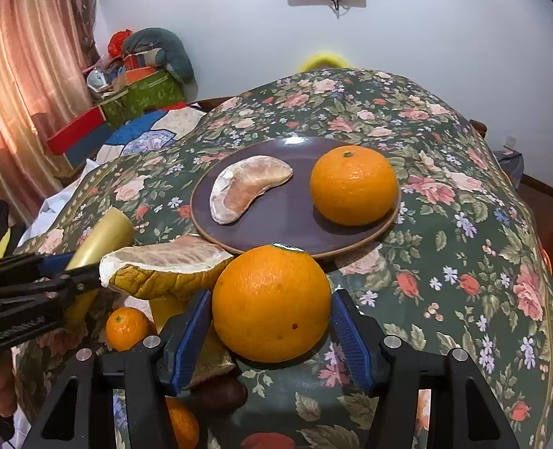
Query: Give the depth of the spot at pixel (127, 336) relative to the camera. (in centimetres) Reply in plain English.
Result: 12.0 cm, roughly.
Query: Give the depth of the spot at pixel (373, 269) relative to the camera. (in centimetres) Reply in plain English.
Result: 15.7 cm, roughly.
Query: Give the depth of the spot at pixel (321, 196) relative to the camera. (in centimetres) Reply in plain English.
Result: 17.2 cm, roughly.
